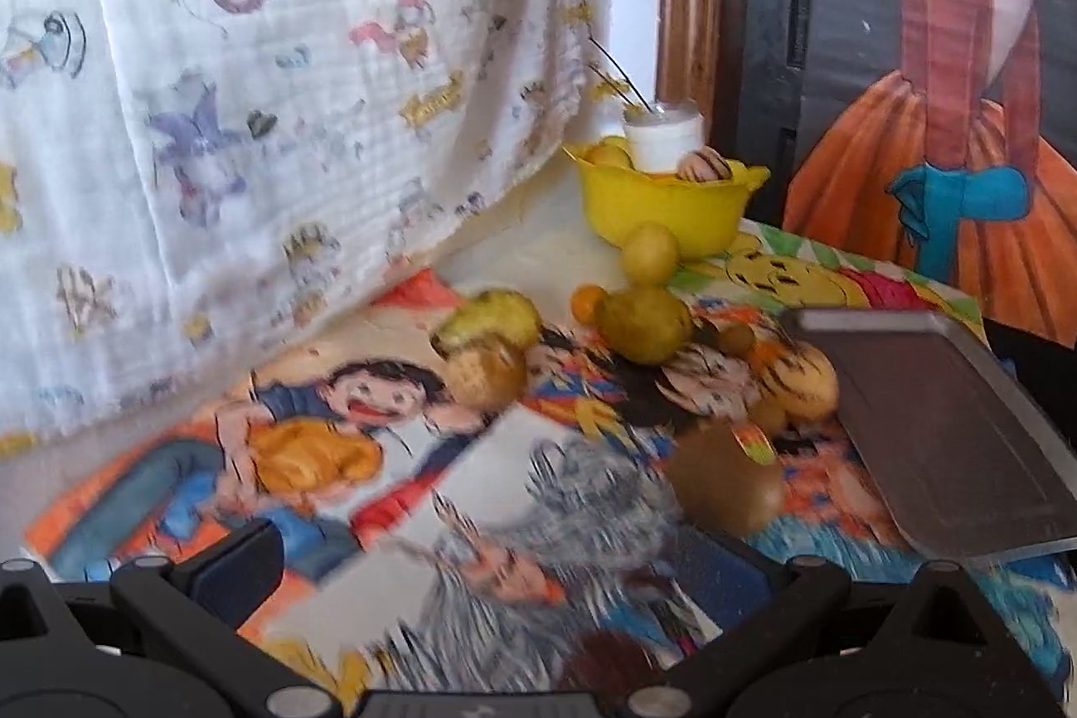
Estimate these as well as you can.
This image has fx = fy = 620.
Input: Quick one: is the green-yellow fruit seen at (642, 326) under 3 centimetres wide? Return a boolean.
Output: False
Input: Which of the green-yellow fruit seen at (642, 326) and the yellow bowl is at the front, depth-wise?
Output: The green-yellow fruit
